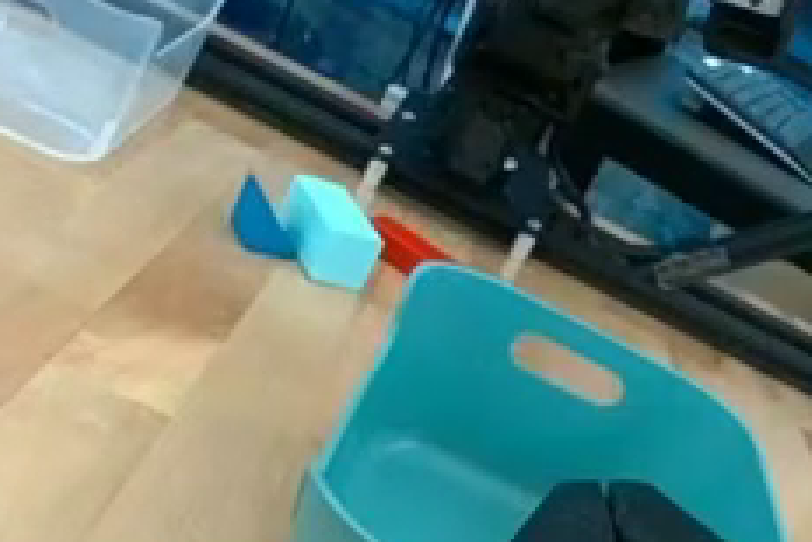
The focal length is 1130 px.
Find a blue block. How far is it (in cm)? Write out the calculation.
Location: (334, 236)
Edges: (291, 181), (363, 281)
Size in pixels = √((363 − 291)² + (281 − 181)²) = 123 px
Actual size ≈ 6.7 cm
Depth = focal length × actual size / size in pixels = 1130 × 6.7 / 123 = 61.6 cm
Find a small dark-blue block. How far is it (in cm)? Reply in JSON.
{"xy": [257, 225], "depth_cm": 58.5}
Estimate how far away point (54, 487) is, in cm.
35.5
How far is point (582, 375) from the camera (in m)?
0.50
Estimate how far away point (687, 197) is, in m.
1.11
